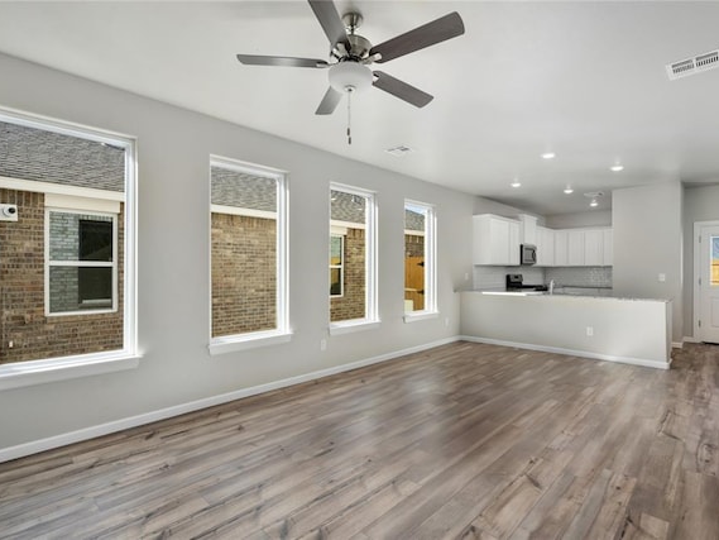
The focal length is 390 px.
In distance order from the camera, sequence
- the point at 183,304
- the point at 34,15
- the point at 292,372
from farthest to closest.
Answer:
1. the point at 292,372
2. the point at 183,304
3. the point at 34,15

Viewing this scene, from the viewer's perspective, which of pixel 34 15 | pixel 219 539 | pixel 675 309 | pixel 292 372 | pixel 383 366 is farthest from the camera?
pixel 675 309

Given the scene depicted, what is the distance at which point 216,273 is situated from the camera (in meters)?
3.75

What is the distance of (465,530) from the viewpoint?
1.91m

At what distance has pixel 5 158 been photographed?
2.63m

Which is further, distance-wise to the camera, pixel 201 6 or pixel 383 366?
pixel 383 366

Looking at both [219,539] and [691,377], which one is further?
[691,377]

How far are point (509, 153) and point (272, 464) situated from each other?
409 cm

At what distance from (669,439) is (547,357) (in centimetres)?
268

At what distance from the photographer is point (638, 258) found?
6.35 metres

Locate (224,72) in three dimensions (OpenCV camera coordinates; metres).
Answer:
(-0.97, -1.41, 2.76)

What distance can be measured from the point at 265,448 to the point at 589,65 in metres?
3.44

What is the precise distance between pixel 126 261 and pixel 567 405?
13.4 feet

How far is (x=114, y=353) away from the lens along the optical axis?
9.99ft

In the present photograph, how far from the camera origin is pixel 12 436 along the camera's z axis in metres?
2.54

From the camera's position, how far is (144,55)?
99.5 inches

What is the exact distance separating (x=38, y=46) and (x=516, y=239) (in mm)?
7427

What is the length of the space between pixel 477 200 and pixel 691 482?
18.3 feet

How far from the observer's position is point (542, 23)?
7.21 feet

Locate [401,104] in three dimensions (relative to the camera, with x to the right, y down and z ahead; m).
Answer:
(0.35, -1.39, 3.28)

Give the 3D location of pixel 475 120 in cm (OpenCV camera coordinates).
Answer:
(108, -138, 363)

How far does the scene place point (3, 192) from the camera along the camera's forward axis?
2611mm
